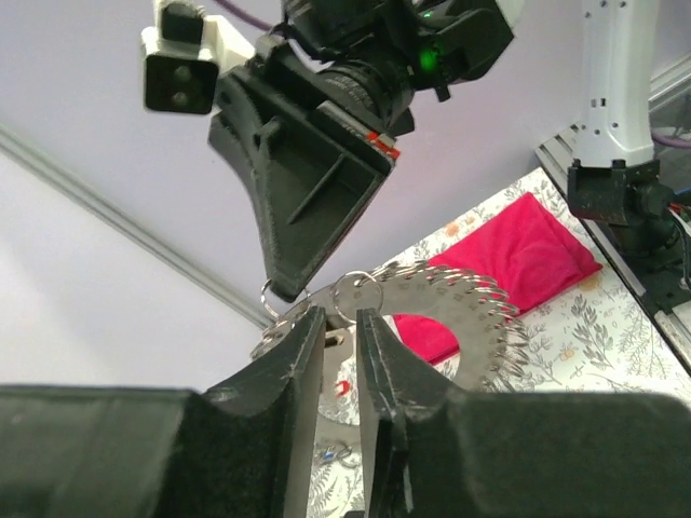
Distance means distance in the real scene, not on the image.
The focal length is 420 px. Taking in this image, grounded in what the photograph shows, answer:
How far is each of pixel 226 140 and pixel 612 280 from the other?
0.509m

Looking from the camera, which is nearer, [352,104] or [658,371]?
[352,104]

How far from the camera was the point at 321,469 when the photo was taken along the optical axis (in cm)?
66.6

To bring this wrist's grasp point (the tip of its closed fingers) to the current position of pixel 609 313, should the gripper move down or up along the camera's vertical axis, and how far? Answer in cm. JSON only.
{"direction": "down", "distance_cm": 4.1}

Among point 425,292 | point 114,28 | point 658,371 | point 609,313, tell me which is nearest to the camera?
point 425,292

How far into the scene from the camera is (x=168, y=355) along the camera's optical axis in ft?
2.695

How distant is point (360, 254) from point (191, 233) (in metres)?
0.372

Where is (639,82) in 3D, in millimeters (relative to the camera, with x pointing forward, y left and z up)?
(410, -289, 180)

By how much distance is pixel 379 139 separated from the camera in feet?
0.700

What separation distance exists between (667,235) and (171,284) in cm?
87.7

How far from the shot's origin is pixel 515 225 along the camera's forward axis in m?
0.685

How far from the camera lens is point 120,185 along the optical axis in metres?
0.835

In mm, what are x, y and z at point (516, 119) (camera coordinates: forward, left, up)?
(754, -305, 263)

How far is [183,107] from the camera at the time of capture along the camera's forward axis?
253mm

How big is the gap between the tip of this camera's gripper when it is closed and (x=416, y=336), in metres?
0.541

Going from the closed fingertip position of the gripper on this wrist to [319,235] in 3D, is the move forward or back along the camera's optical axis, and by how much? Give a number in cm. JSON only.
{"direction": "forward", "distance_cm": 5.0}

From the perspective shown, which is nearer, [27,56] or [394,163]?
[394,163]

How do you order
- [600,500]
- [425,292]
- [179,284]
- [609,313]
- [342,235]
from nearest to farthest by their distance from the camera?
[600,500] → [425,292] → [342,235] → [609,313] → [179,284]

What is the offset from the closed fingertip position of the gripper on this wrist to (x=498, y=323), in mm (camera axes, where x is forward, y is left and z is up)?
(12, -62, -4)

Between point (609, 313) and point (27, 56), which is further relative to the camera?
point (27, 56)

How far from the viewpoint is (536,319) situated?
1.868 ft

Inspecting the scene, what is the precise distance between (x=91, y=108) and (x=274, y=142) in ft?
2.318

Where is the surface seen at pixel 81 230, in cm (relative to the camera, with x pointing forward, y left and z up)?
(80.2, 51.4, 6.6)

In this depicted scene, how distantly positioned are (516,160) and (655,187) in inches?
15.56

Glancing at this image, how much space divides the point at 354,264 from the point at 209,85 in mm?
738

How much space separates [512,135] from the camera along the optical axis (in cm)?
77.4

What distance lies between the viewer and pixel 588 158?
454 mm
